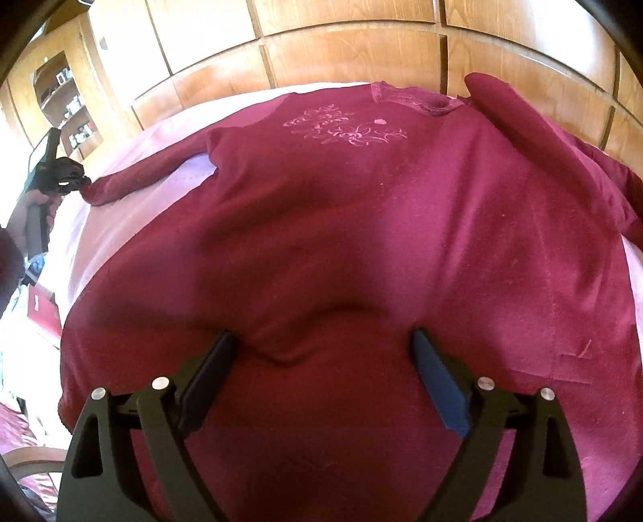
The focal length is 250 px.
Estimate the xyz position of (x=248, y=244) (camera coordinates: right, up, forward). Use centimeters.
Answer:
(-3.4, 1.1, 11.4)

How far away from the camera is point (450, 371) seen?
0.067 metres

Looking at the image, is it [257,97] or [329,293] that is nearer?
[329,293]

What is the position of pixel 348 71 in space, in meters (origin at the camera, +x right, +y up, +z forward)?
(0.055, 0.389, 0.373)

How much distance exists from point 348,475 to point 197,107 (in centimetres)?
71.9

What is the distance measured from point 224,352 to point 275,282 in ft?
0.122

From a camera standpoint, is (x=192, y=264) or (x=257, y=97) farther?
(x=257, y=97)

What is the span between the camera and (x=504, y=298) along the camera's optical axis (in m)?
0.091

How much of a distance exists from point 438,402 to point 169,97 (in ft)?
3.107

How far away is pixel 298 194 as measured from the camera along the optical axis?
13.0 cm

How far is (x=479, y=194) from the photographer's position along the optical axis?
0.112m

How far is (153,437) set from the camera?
0.039 m

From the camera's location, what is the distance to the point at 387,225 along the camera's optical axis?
112 millimetres

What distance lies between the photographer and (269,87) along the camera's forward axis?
0.466 metres

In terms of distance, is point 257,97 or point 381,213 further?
point 257,97

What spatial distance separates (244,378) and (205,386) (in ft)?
0.071

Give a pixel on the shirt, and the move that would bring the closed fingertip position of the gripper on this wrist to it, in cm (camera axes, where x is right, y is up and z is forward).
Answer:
(362, 225), offset (1.9, 5.6, -1.6)

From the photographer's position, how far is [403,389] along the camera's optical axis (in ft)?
0.267
